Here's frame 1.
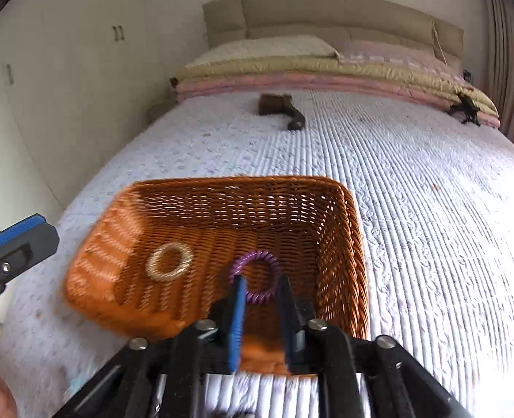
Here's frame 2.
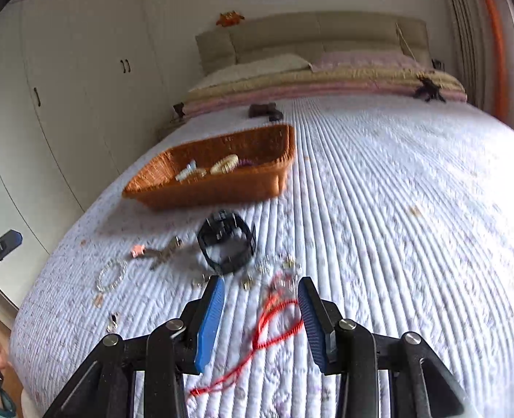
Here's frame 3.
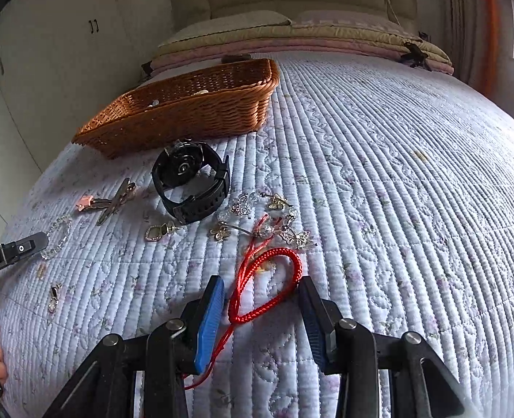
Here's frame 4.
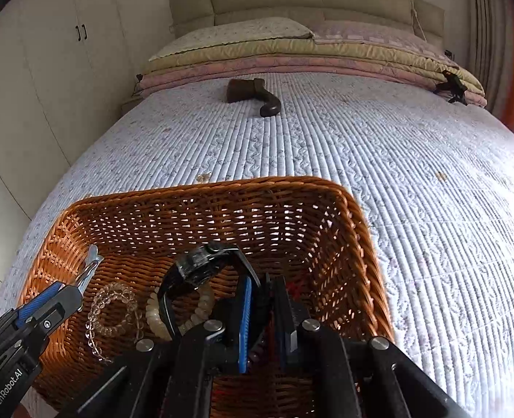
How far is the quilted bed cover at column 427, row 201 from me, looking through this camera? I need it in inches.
8.7 in

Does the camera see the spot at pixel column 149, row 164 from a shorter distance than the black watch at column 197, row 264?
no

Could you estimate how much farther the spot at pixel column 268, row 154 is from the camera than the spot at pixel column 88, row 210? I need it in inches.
5.2 in

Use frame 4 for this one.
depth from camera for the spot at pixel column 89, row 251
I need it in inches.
7.0 in

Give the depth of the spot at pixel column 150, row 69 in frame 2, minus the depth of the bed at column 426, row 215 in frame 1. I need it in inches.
52.7 in

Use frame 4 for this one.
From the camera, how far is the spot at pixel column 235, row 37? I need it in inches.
28.9 in

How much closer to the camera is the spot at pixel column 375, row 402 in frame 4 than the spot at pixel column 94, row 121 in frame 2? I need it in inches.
42.5 in

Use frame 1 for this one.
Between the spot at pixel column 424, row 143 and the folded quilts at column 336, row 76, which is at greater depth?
the folded quilts at column 336, row 76

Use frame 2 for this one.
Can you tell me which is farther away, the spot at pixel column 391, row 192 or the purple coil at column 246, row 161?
the purple coil at column 246, row 161

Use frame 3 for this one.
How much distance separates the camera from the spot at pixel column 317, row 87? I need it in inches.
14.5 in

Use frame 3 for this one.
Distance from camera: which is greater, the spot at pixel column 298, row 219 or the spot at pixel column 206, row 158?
the spot at pixel column 206, row 158

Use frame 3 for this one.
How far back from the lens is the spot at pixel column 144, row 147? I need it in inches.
10.5 in

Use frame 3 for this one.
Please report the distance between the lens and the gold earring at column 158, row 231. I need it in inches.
6.5 in

